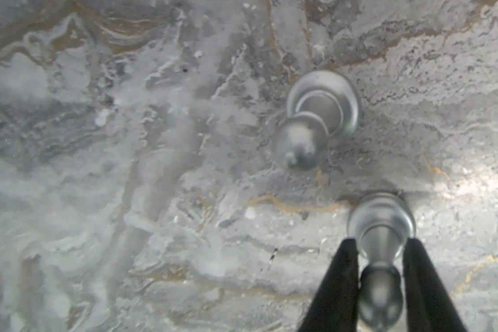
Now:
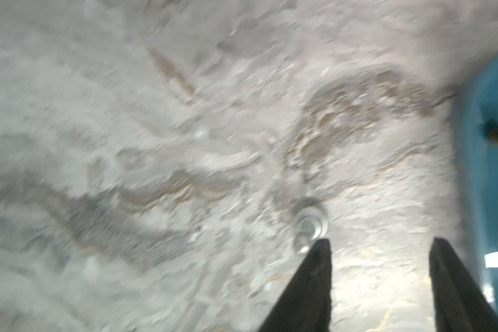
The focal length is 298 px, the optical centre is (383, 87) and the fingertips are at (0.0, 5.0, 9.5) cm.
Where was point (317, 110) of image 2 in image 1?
out of view
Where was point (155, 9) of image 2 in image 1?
out of view
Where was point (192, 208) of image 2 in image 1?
[88, 62]
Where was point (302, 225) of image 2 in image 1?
[303, 105]
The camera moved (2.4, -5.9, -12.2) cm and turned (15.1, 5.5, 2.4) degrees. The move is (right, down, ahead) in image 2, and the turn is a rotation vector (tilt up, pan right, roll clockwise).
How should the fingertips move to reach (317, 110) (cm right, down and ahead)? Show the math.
In image 1: out of view, so can't triangulate
Depth by eye ≈ 22.3 cm
Right of the camera = (x - centre x) · depth / focal length = (317 - 383) · 22.3 / 298 = -4.9 cm
Down from the camera = (y - centre y) · depth / focal length = (110 - 87) · 22.3 / 298 = 1.7 cm
From the fingertips = (right, down, depth) - fingertips = (-4.9, 1.7, 22.3) - (0.0, 5.0, 9.5) = (-4.9, -3.3, 12.8) cm
Would the fingertips close on that exact spot? no
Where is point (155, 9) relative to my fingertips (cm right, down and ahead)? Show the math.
In image 1: out of view, so can't triangulate
Depth by eye ≈ 21.8 cm
Right of the camera ≈ -16.6 cm
Down from the camera ≈ -5.3 cm
From the fingertips = (right, down, depth) - fingertips = (-16.6, -5.3, 21.8) - (0.0, 5.0, 9.5) = (-16.6, -10.3, 12.3) cm
Would the fingertips close on that exact spot? no
